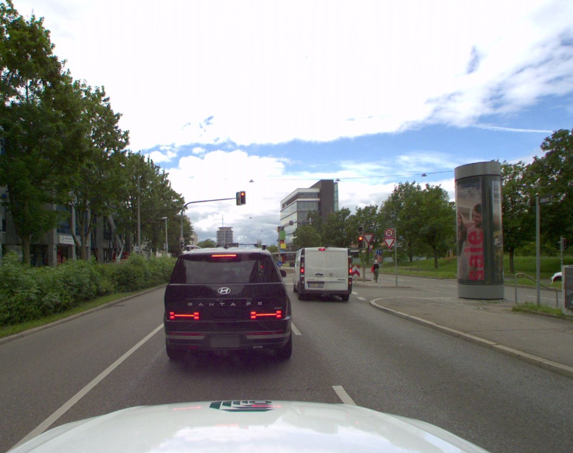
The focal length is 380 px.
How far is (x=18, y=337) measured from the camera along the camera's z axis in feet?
24.4

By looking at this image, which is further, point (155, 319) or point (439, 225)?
point (439, 225)

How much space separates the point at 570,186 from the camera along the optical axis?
121ft

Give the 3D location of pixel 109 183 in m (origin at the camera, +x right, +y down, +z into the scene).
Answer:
(-12.44, -2.97, 25.29)

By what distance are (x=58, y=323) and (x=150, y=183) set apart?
3739cm

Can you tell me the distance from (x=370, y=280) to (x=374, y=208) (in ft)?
114

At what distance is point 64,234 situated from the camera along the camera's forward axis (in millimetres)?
31546

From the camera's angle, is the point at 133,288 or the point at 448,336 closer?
the point at 448,336

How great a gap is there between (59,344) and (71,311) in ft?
16.3

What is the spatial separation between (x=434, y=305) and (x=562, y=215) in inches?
1316

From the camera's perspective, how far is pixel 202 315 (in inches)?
189

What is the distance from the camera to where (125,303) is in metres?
14.1

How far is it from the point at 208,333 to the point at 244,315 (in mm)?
524

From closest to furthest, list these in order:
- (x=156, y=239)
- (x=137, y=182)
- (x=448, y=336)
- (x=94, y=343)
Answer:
(x=94, y=343) → (x=448, y=336) → (x=137, y=182) → (x=156, y=239)

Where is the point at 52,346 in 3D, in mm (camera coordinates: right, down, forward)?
(-4410, 2225, 6449)

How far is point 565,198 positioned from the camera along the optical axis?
39.2 meters

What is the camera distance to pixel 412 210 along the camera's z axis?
47.2m

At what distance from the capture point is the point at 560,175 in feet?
135

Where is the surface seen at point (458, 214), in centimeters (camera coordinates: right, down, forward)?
(617, -35, 1508)

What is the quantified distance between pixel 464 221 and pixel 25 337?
14.3 m

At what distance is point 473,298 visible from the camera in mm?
14393

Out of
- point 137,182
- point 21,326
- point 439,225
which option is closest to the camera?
point 21,326

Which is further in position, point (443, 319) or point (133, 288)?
point (133, 288)
